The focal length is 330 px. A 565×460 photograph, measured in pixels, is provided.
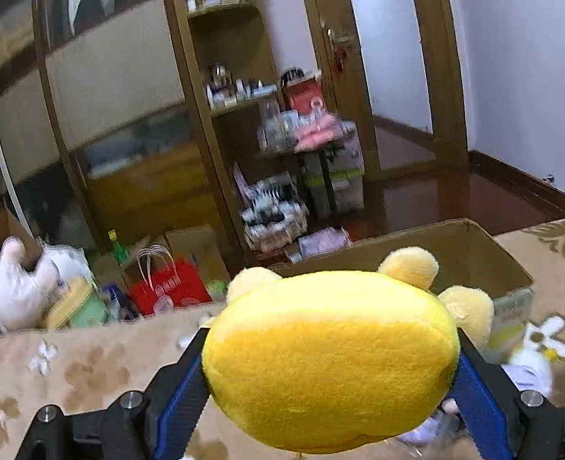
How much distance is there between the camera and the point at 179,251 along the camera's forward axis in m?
1.285

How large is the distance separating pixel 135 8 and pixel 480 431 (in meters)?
1.523

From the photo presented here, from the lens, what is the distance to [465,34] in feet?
5.127

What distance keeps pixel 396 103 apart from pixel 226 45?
1.109 metres

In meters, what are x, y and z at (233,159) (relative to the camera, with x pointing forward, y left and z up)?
(1.467, 0.230, 0.323)

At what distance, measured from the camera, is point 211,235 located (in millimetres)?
1259

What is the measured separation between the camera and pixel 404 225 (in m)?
1.472

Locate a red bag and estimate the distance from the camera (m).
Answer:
(167, 285), 0.977 m

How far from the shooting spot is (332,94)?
176.4 centimetres

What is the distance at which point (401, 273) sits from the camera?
0.093m

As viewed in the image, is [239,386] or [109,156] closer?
[239,386]

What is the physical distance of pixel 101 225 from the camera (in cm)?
146.5

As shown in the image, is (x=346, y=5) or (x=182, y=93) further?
(x=346, y=5)

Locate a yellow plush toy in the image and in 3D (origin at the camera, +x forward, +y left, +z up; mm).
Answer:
(329, 359), at (80, -12, -34)

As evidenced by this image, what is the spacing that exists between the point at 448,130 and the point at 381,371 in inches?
86.12

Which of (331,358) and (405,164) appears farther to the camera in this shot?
(405,164)

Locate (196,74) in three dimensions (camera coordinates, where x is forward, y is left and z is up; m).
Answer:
(1.155, 0.354, 0.607)

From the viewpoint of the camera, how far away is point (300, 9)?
155.5cm

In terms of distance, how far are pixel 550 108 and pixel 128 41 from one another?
190.8cm
